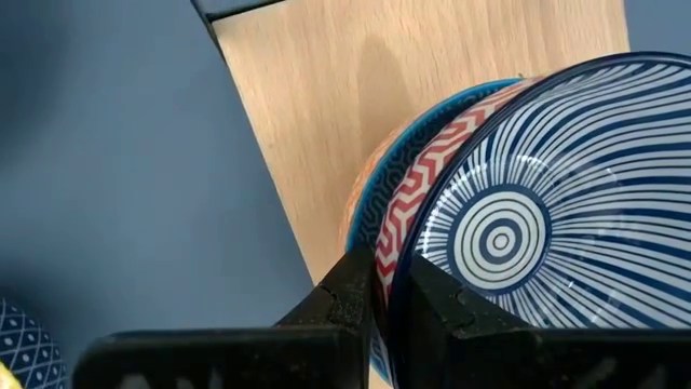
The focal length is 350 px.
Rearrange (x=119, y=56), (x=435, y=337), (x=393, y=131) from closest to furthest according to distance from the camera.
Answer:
1. (x=435, y=337)
2. (x=393, y=131)
3. (x=119, y=56)

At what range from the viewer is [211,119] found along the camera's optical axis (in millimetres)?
184

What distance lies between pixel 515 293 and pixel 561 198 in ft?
0.133

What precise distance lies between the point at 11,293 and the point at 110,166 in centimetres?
8.0

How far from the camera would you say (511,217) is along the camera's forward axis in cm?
12.9

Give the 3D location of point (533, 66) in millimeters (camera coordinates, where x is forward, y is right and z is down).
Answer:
(169, 90, -64)

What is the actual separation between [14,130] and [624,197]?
0.267m

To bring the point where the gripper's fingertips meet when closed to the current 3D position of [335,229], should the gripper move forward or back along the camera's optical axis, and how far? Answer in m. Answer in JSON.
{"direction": "forward", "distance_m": 0.054}

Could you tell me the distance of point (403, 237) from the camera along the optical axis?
8.2cm

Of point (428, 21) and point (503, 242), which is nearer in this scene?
point (503, 242)

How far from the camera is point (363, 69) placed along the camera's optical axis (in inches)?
6.04

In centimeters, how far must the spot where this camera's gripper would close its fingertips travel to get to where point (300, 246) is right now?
6.2

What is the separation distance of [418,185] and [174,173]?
0.147 meters

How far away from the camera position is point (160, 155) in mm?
181

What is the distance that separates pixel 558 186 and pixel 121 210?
20.3 centimetres

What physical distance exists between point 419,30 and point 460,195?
0.269ft

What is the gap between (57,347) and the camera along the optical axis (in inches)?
7.21

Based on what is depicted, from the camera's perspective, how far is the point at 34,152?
6.63 inches

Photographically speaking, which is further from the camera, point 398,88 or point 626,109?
point 398,88

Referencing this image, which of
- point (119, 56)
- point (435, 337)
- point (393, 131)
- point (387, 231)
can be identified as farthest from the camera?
point (119, 56)

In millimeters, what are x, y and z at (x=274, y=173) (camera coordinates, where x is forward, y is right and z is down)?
(153, -32, -11)

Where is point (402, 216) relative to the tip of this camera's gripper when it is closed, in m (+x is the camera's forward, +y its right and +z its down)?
(-0.024, 0.003, -0.014)

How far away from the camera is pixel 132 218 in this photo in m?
0.182

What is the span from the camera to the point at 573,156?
0.123 metres

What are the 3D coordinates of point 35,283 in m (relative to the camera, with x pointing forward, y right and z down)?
(0.177, -0.160, 0.044)

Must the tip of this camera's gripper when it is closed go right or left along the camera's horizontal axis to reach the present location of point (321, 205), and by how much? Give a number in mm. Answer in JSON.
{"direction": "left", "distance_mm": 23}

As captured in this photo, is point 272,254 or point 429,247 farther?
point 272,254
